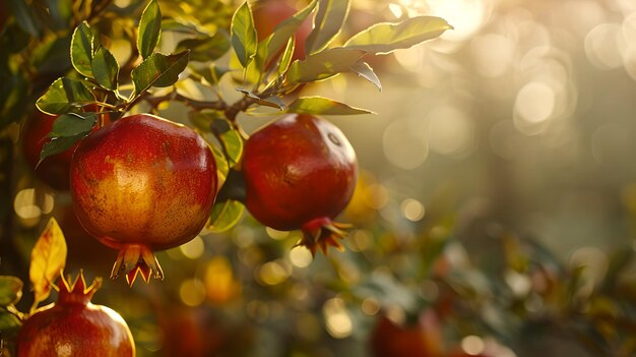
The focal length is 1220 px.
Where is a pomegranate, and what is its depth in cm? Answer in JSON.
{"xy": [143, 189], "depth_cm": 69.7}
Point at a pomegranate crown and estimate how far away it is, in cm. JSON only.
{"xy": [78, 285], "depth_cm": 75.0}
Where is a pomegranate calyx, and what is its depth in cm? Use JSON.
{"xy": [323, 235], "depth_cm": 81.6}
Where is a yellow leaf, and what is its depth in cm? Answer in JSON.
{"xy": [47, 260], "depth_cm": 80.8}
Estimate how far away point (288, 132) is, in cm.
77.4
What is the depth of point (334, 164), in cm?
77.6
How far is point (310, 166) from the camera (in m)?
0.77
